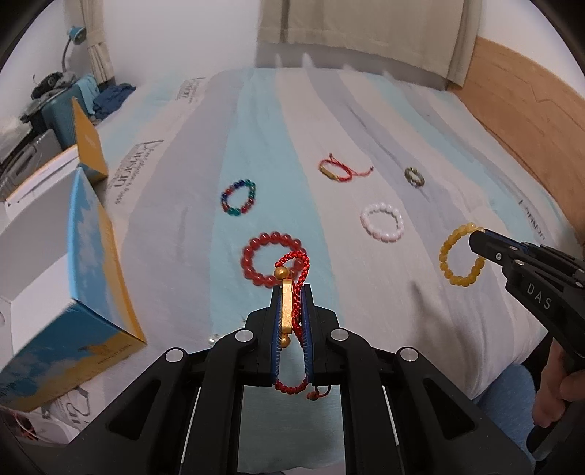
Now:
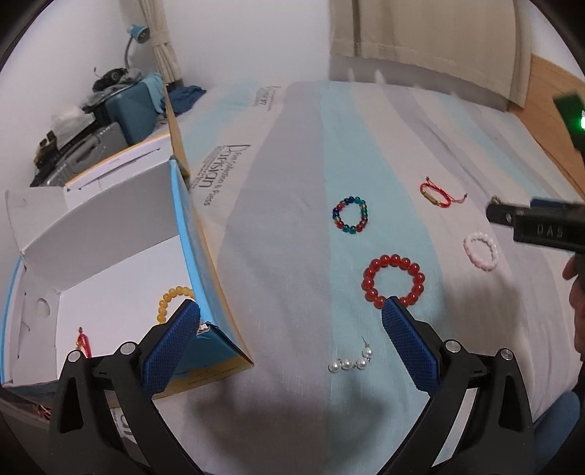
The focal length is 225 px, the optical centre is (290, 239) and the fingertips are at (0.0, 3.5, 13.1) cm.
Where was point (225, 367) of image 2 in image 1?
[117, 345]
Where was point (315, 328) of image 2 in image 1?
[195, 307]
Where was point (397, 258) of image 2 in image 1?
[277, 236]
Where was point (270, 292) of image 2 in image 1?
[158, 277]
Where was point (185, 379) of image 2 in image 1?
[92, 358]
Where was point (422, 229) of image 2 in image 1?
[311, 204]
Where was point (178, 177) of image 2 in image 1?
[80, 185]
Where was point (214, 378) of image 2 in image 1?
[118, 357]
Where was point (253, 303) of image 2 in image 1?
[145, 288]
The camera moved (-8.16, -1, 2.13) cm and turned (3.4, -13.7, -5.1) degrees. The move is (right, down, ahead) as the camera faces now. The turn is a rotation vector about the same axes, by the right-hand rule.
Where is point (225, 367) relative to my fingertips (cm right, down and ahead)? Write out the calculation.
In image 1: (117, 345)
Lens distortion: too large to triangulate
Depth by eye ≈ 16.2 cm
Right of the camera ≈ -5.6 cm
Down from the camera ≈ 10.8 cm
From the fingertips = (right, down, depth) - fingertips = (-5.6, 10.8, 16.2) - (0.0, 3.5, 13.1) = (-5.6, 7.3, 3.1) cm
Is that point where the fingertips would close? no
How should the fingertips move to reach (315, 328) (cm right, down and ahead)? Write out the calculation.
In image 1: (195, 307)
Lens distortion: too large to triangulate
Depth by eye ≈ 21.6 cm
Right of the camera ≈ 2.5 cm
Down from the camera ≈ 9.1 cm
From the fingertips = (right, down, depth) - fingertips = (2.5, 9.1, 21.6) - (0.0, 3.5, 13.1) = (2.5, 5.6, 8.5) cm
Is that point where the fingertips would close? no
